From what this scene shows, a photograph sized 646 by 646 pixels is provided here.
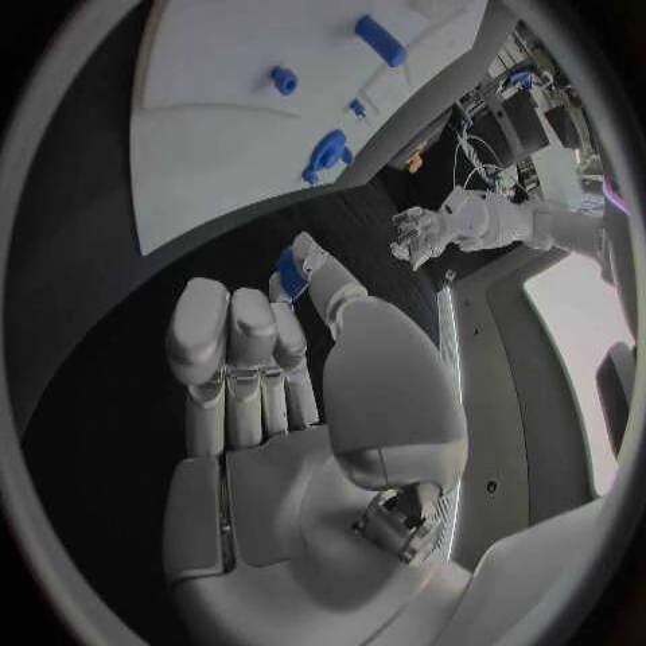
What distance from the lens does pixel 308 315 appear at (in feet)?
2.496

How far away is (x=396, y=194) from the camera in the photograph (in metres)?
2.107

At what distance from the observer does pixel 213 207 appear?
0.161m

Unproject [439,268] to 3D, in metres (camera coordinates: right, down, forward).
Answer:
(1.853, -0.663, 2.360)

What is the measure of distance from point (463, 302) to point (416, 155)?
1589 mm

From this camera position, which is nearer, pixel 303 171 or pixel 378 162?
pixel 303 171

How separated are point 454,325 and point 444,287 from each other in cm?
77.4

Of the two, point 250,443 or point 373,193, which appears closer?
point 250,443

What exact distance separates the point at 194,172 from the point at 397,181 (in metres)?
2.644

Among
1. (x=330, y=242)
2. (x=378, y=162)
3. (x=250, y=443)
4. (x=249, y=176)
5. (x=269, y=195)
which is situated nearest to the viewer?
(x=250, y=443)

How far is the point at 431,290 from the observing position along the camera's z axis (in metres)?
2.278

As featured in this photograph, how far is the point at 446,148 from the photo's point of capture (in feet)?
4.864

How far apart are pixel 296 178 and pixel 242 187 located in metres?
0.107

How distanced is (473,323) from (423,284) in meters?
0.731

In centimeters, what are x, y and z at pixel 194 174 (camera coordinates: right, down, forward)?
(-9.8, -9.4, 10.6)

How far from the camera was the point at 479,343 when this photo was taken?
1.461 metres

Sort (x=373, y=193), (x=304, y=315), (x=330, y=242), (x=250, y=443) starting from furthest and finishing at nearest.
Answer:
(x=373, y=193) → (x=330, y=242) → (x=304, y=315) → (x=250, y=443)

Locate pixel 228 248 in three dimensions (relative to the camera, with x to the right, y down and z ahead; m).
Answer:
(-0.330, -0.220, 0.602)

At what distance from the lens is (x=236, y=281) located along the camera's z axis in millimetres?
597

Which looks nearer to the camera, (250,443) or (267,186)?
(250,443)

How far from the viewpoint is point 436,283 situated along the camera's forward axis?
2.497 meters

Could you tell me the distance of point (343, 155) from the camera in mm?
239

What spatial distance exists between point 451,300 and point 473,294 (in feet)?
1.098
